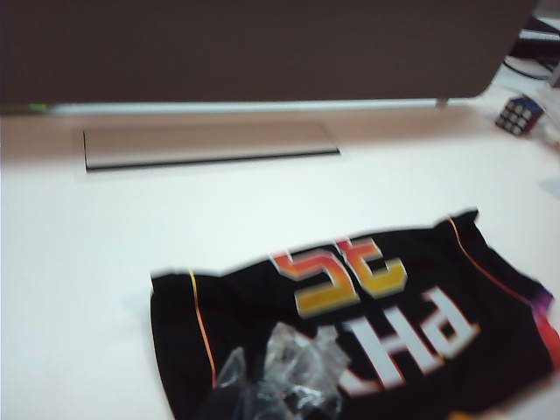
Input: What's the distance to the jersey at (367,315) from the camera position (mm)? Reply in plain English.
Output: About 420mm.
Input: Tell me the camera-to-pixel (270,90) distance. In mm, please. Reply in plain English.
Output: Around 657mm.
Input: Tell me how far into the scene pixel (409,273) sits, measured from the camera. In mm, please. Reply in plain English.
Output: Around 472mm.
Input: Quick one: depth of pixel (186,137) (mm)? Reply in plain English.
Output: I'd estimate 591mm.
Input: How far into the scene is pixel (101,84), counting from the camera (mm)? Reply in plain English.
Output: Depth: 551mm.
